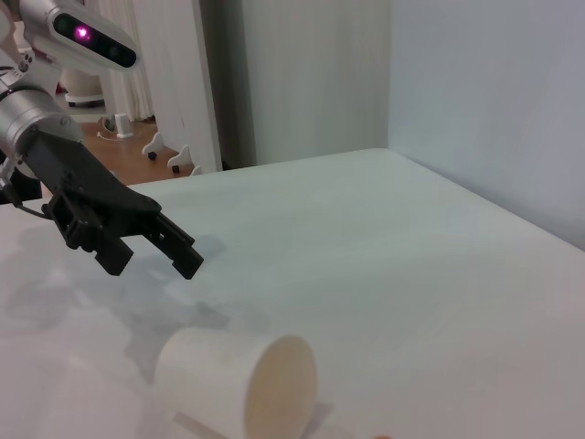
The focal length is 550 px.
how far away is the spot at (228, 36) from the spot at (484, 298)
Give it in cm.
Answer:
About 157.0cm.
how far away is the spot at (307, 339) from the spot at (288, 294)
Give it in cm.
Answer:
About 6.9cm.
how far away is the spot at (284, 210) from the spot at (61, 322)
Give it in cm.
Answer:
About 28.6cm.
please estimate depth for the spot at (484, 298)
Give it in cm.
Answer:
47.9cm or so.
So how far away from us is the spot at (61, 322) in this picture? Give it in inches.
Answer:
18.4in from the camera.
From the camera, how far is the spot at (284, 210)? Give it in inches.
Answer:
Looks like 26.2in.
